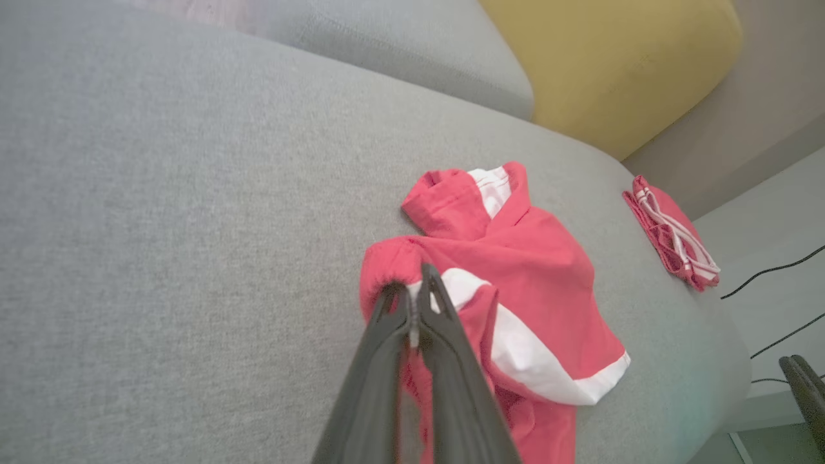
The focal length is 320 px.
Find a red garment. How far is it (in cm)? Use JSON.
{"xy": [511, 261], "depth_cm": 19.7}
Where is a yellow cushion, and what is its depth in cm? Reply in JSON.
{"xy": [626, 58], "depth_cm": 62.6}
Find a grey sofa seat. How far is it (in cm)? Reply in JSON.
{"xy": [216, 155], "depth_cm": 20.0}
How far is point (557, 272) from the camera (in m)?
0.22
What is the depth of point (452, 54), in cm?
59.0
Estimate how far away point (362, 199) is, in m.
0.23
